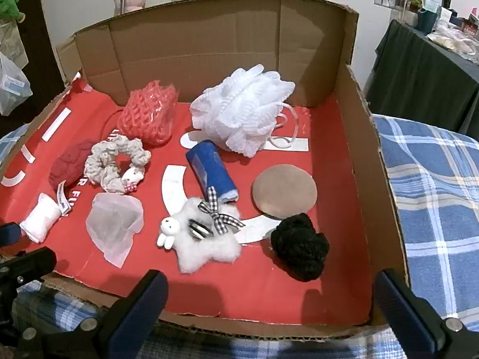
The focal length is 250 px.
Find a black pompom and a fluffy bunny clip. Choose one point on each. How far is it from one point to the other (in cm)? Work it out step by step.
Black pompom: at (302, 245), depth ≈ 15.4 cm
Fluffy bunny clip: at (204, 239), depth ≈ 17.1 cm
Difference in the image plane ≈ 6.6 cm
Depth difference = 17.1 - 15.4 = 1.7 cm
Straight-line distance = sqrt(difference in the image plane^2 + depth difference^2) = sqrt(6.6^2 + 1.7^2) = 6.8 cm
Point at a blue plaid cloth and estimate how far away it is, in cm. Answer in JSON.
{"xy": [466, 227], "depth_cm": 19.0}
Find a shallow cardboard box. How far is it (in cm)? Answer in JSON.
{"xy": [376, 161], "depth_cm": 14.5}
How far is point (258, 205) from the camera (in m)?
0.20
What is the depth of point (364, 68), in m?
1.04
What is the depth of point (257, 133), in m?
0.21
